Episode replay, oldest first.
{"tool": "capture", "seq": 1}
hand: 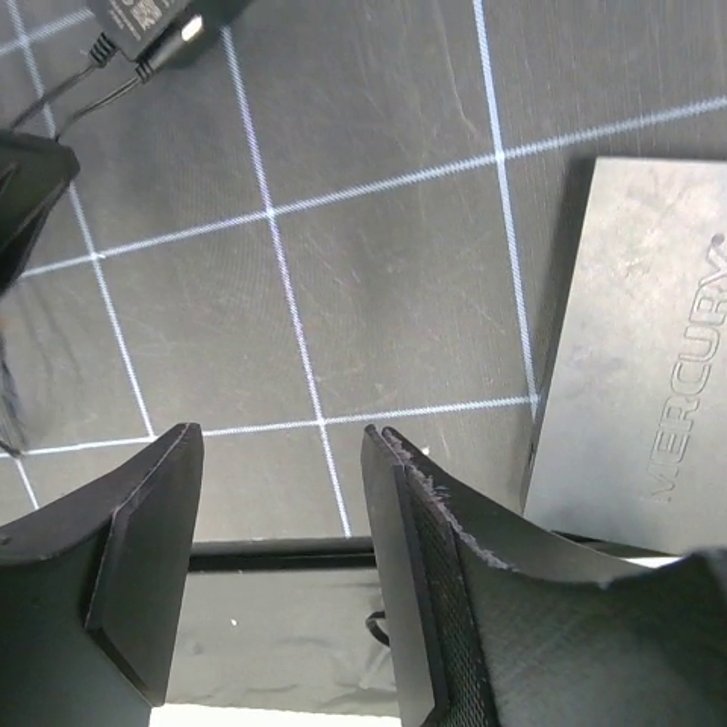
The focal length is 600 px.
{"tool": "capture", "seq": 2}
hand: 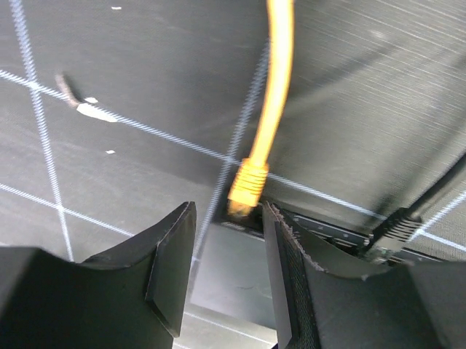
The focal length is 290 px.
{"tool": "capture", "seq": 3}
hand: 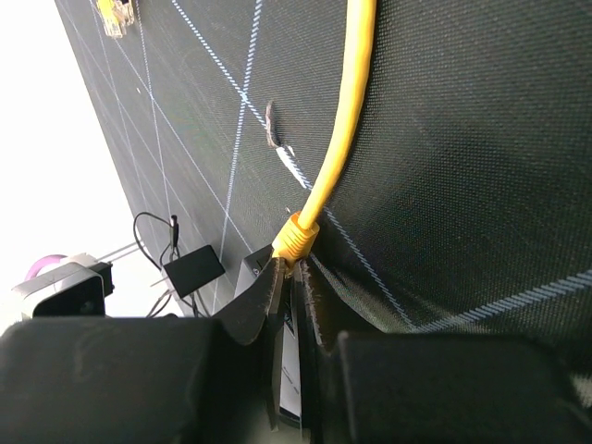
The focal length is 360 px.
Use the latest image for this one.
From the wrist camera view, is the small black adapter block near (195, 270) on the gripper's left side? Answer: Yep.
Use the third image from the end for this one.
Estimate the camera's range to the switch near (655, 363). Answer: About 22.8 centimetres.
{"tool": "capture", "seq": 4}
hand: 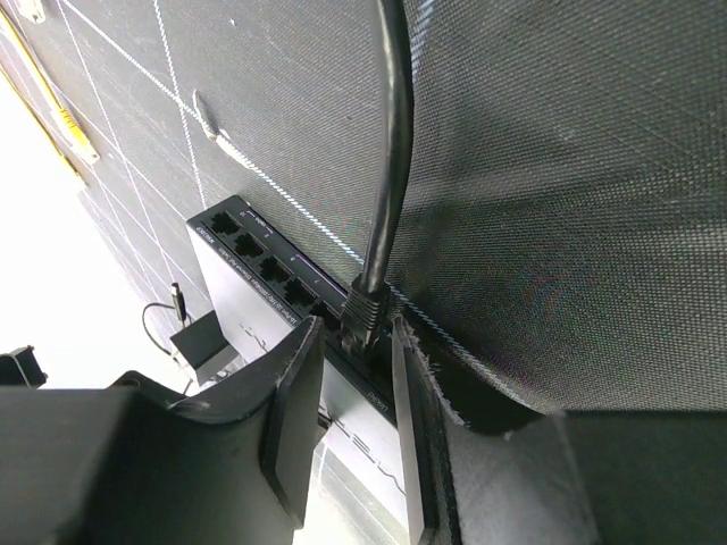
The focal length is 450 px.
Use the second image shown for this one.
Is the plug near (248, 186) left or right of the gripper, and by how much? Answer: Right by 1.0 centimetres.
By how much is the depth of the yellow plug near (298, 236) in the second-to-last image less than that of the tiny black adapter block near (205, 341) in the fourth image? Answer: 19.8 centimetres.
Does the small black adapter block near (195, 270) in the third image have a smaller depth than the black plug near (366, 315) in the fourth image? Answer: Nope.
